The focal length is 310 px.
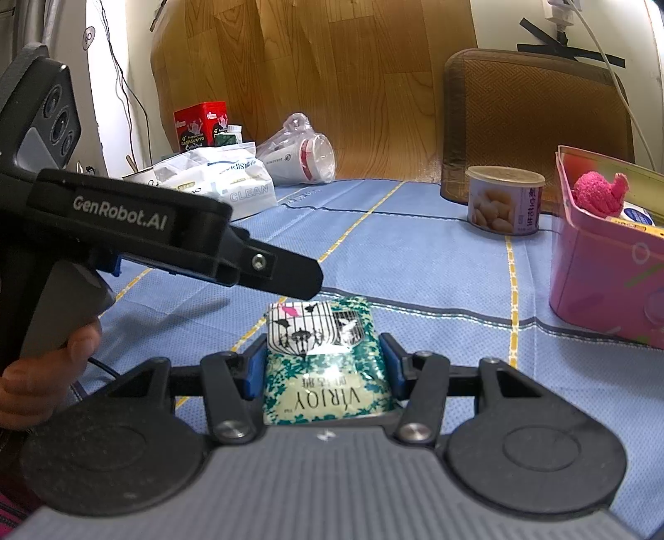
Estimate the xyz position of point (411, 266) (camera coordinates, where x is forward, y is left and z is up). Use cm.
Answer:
(24.3, -7.2, 0.1)

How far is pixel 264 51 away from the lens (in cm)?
54.2

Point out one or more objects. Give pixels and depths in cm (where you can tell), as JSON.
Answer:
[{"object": "open pink tin", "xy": [602, 283]}, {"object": "small green-and-white tissue pack", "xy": [324, 366], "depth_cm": 10.8}, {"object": "red box", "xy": [201, 125], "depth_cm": 54.7}, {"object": "blue tablecloth", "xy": [415, 258], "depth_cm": 25.5}, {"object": "pink fuzzy toy", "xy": [600, 193]}]

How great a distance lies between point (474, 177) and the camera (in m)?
0.28

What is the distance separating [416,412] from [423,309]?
0.14m

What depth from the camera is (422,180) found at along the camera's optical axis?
0.51 m

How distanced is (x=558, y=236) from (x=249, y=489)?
0.24 metres

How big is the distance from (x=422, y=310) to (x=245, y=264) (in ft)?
0.43

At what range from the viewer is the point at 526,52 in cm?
35.0

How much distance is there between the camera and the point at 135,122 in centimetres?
76.5

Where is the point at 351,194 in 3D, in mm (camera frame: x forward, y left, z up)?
(444, -42, 106)

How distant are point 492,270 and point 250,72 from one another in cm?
63.8

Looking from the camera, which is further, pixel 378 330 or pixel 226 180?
pixel 226 180

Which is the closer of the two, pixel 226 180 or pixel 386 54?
pixel 226 180

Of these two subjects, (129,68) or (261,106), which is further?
(129,68)

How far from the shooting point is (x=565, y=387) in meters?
0.12

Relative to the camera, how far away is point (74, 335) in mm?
107

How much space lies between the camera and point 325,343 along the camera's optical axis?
0.12m
